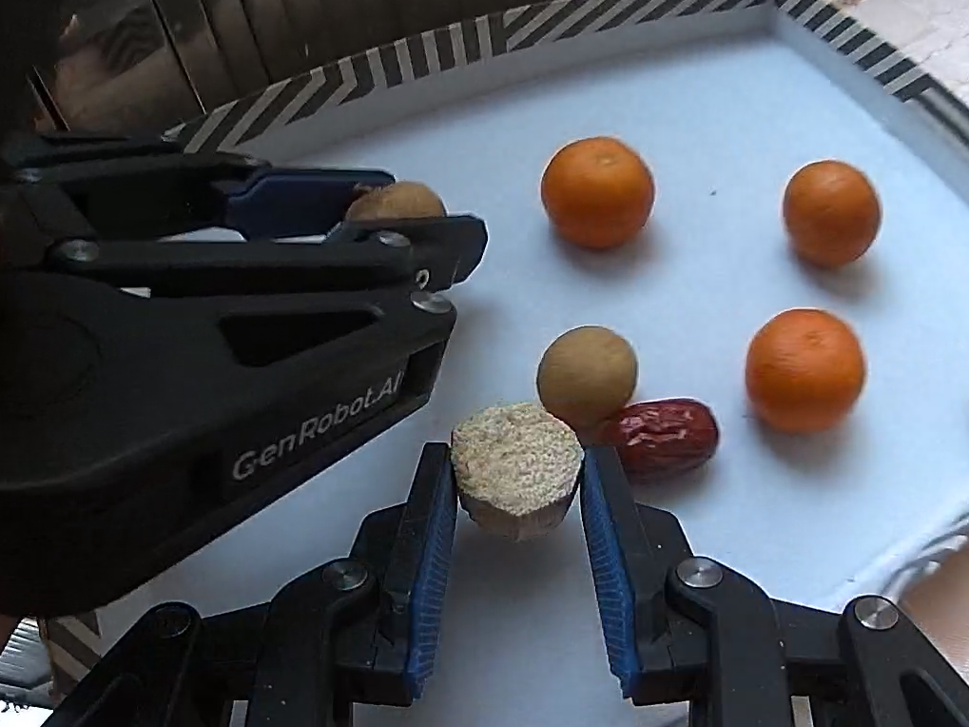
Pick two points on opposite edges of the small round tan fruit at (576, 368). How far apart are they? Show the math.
Actual span ≈ 2.3 cm
Edges: (548, 348), (627, 404)
Apparent span = √((627 - 548)² + (404 - 348)²) = 97 px
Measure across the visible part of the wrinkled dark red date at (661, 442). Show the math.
Actual span ≈ 1.9 cm
Edges: (651, 400), (670, 478)
Apparent span = √((670 - 651)² + (478 - 400)²) = 80 px
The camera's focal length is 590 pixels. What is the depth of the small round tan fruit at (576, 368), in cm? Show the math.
Depth = focal length · actual span / apparent span = 590 · 2.3 / 97 = 14.0 cm
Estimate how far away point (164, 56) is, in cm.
24.8
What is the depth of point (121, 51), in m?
0.230
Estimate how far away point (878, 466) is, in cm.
12.9
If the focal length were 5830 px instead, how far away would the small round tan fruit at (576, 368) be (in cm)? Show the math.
Depth = focal length · actual span / apparent span = 5830 · 2.3 / 97 = 138.2 cm
